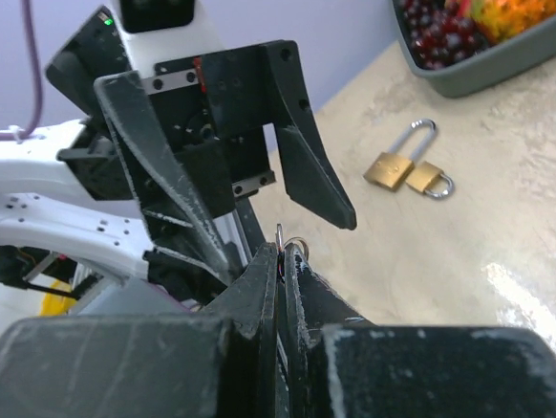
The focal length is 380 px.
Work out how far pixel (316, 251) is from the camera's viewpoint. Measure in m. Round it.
Roughly 0.51 m

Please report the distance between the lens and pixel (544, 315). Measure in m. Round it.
Roughly 0.30 m

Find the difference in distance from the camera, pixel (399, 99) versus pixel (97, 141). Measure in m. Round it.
Roughly 0.25 m

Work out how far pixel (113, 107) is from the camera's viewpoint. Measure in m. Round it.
Roughly 0.19 m

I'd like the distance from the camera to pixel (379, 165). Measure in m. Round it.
Roughly 0.51 m

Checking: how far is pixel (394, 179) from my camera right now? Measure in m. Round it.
Roughly 0.48 m

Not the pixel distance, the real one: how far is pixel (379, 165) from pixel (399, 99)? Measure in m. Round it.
Roughly 0.14 m

